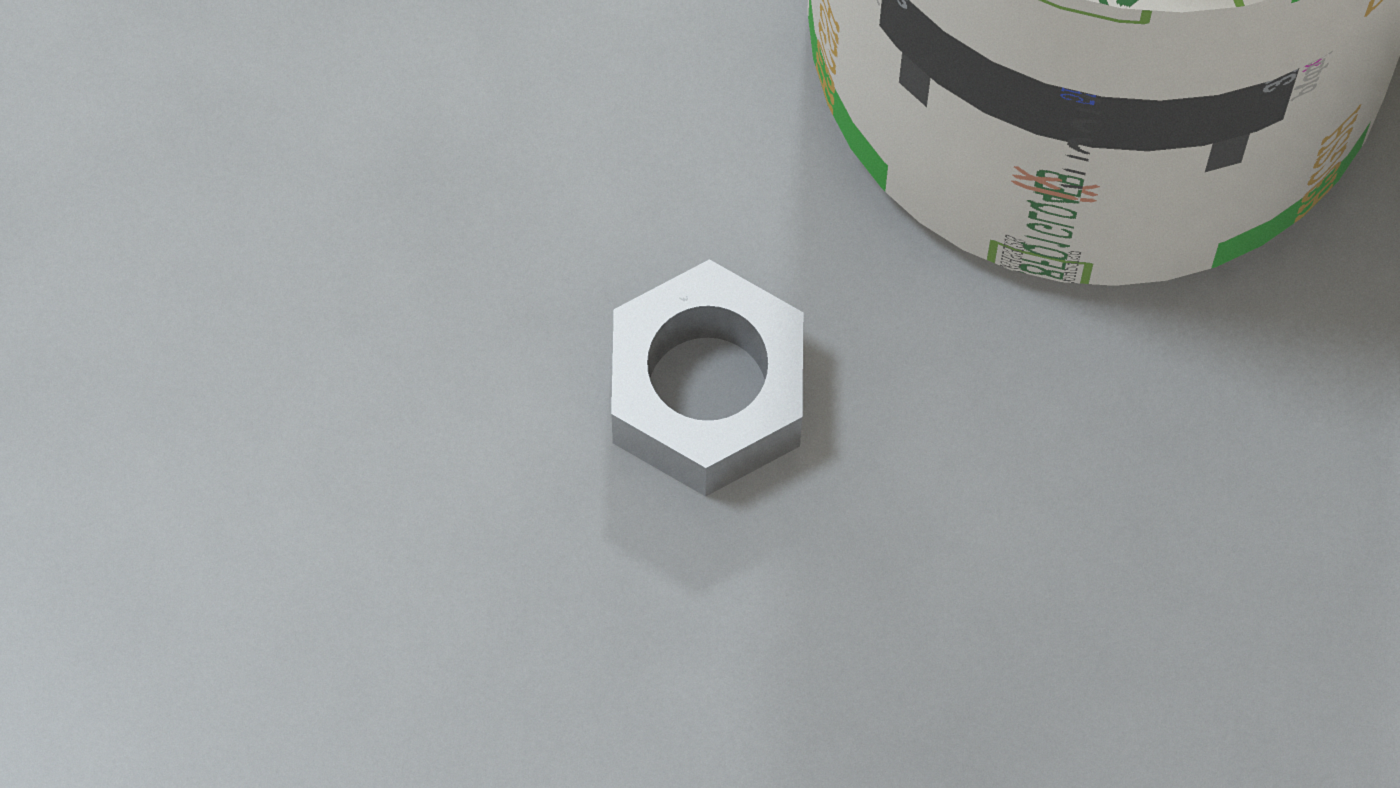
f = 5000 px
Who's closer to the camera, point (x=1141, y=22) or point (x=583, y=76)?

point (x=1141, y=22)

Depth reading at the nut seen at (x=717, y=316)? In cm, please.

68.0

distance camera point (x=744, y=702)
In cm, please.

67.3

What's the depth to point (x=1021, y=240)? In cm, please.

67.4

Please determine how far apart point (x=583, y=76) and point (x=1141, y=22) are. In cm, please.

12.6

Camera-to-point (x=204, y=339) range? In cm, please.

68.9

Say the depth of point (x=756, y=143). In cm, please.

69.8

